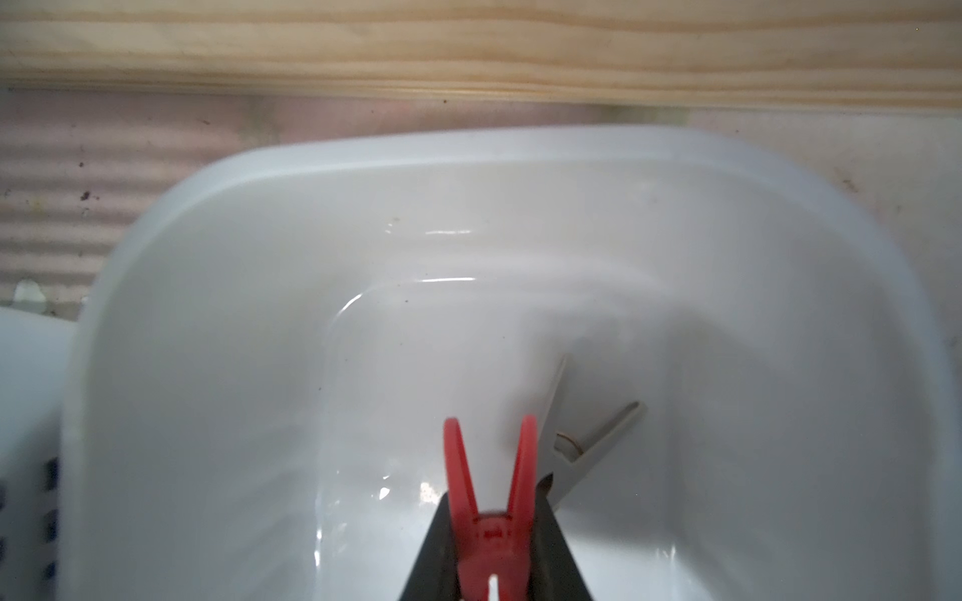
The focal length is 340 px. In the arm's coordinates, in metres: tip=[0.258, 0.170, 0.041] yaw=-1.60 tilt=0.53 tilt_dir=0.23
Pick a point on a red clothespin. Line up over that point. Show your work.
Red clothespin: at (492, 553)
Where the gripper would land: (487, 504)
Error right in the image ~ 0.004 m
Error up in the image ~ 0.001 m
Image right, in the arm's axes = (cos(yaw), sin(yaw)) = (cos(-1.60), sin(-1.60)) = (-0.029, -1.000)
Image up, in the arm's axes = (-sin(yaw), cos(yaw)) = (1.000, -0.029)
Move = error right * image right + error up * image up = 0.004 * (-0.029, -1.000) + 0.001 * (1.000, -0.029) = (0.001, -0.004) m
Target = tip + move = (0.258, 0.170) + (0.001, -0.004) = (0.259, 0.166) m
Length of the move = sqrt(0.001**2 + (-0.004)**2) = 0.004 m
Lined up already (within 0.02 m)? 0.004 < 0.02, so yes
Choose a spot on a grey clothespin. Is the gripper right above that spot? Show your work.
Grey clothespin: at (587, 442)
Where the gripper would land: (487, 504)
Error right in the image ~ 0.031 m
Error up in the image ~ 0.010 m
Image right, in the arm's axes = (cos(yaw), sin(yaw)) = (cos(-1.60), sin(-1.60)) = (-0.029, -1.000)
Image up, in the arm's axes = (-sin(yaw), cos(yaw)) = (1.000, -0.029)
Move = error right * image right + error up * image up = 0.031 * (-0.029, -1.000) + 0.010 * (1.000, -0.029) = (0.009, -0.031) m
Target = tip + move = (0.258, 0.170) + (0.009, -0.031) = (0.267, 0.139) m
Length of the move = sqrt(0.009**2 + (-0.031)**2) = 0.032 m
Lined up (within 0.02 m)? 0.032 >= 0.02, so no
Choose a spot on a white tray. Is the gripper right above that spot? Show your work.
White tray: at (207, 260)
Where the gripper would land: (487, 504)
Error right in the image ~ -0.061 m
Error up in the image ~ 0.059 m
Image right, in the arm's axes = (cos(yaw), sin(yaw)) = (cos(-1.60), sin(-1.60)) = (-0.029, -1.000)
Image up, in the arm's axes = (-sin(yaw), cos(yaw)) = (1.000, -0.029)
Move = error right * image right + error up * image up = -0.061 * (-0.029, -1.000) + 0.059 * (1.000, -0.029) = (0.061, 0.059) m
Target = tip + move = (0.258, 0.170) + (0.061, 0.059) = (0.319, 0.229) m
Length of the move = sqrt(0.061**2 + 0.059**2) = 0.085 m
Lined up (within 0.02 m)? 0.085 >= 0.02, so no
